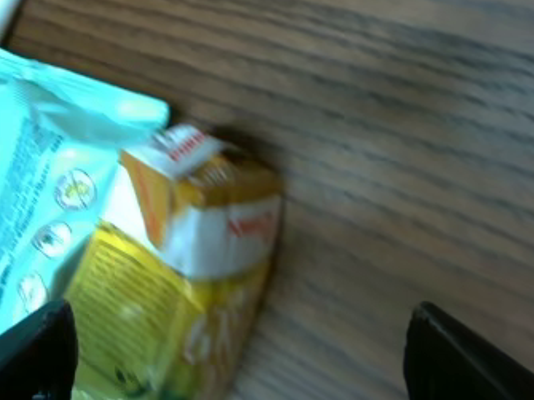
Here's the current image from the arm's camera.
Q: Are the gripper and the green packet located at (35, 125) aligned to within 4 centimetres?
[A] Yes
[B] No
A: B
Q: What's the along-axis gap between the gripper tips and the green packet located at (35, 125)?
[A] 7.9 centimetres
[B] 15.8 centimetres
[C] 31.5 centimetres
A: A
